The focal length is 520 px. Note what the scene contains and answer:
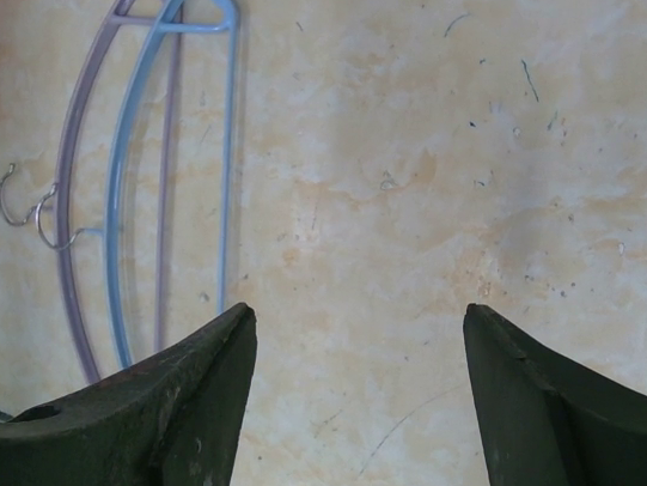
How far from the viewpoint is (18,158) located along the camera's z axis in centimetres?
48.6

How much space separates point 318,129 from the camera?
34.0cm

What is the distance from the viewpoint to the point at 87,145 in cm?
44.4

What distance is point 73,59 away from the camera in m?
0.440

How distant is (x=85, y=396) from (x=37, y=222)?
17.18 inches

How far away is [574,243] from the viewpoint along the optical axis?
27.2 centimetres

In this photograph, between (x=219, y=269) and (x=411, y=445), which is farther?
(x=219, y=269)

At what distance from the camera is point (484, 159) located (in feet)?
0.954

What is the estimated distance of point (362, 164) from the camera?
32.7 cm

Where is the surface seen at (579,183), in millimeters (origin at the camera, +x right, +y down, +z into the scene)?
(139, -32, 268)

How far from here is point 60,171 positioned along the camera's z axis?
1.497ft

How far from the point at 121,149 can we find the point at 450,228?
0.882 feet

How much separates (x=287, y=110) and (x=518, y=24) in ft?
0.505

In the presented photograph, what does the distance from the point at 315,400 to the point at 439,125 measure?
0.204 meters

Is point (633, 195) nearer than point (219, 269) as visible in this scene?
Yes

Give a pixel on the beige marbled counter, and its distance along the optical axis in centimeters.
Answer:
(587, 190), 26.6 centimeters

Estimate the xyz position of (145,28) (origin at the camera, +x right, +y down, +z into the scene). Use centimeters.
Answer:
(-13.2, -16.1, 40.1)

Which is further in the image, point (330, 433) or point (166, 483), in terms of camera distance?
point (330, 433)
